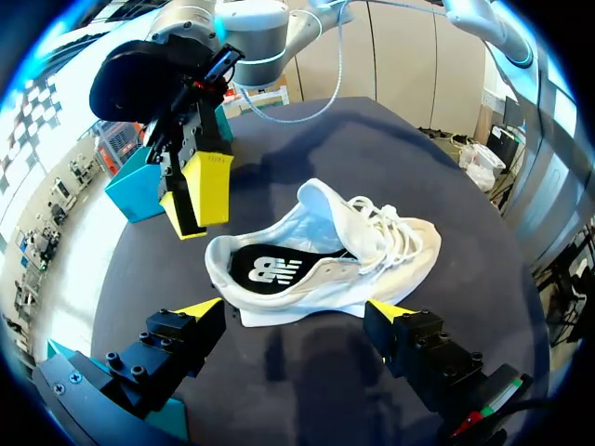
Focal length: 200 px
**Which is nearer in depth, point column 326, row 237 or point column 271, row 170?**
Point column 326, row 237 is in front.

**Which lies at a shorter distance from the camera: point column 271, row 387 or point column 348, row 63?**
Point column 271, row 387 is in front.

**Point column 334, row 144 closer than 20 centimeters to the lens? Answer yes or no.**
no

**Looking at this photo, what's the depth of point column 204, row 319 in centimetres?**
Maybe 7.4 centimeters.

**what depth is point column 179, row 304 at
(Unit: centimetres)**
Looks like 26.1 centimeters.

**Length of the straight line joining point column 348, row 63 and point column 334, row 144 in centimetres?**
Around 179.0 centimeters, point to point.

